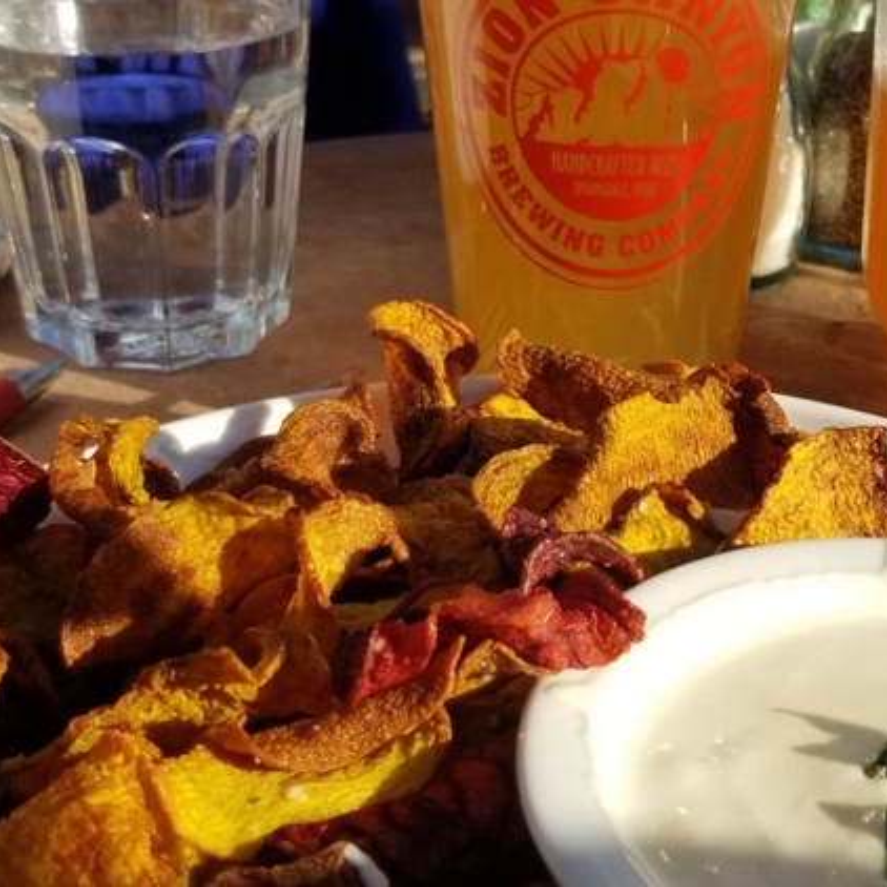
The crispy fried chip at [286, 797] is at a depth of 330mm.
